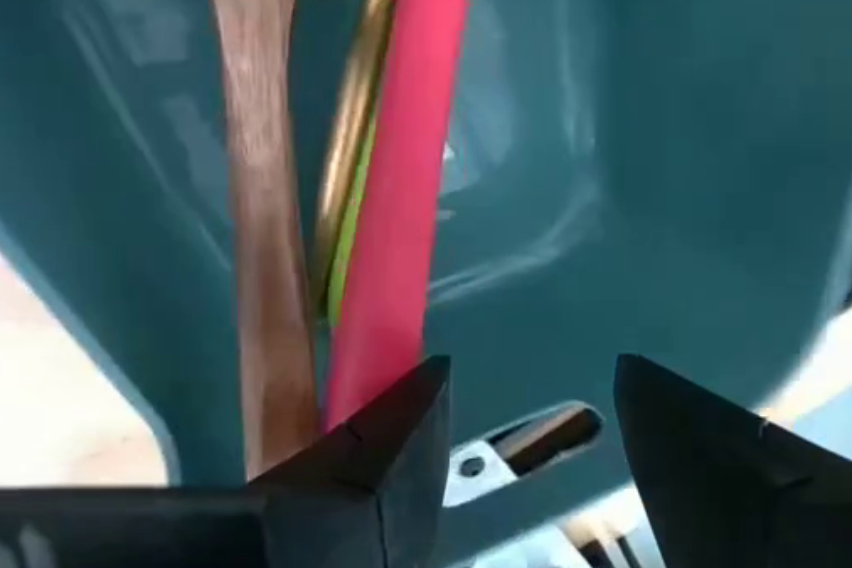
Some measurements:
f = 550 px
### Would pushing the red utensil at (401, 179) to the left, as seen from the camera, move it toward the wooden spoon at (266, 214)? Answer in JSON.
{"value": "yes"}

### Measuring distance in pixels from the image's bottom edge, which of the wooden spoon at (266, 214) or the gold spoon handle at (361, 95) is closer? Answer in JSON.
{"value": "the wooden spoon"}

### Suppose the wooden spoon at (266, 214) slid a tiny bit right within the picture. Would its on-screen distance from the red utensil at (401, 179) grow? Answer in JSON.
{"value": "no"}

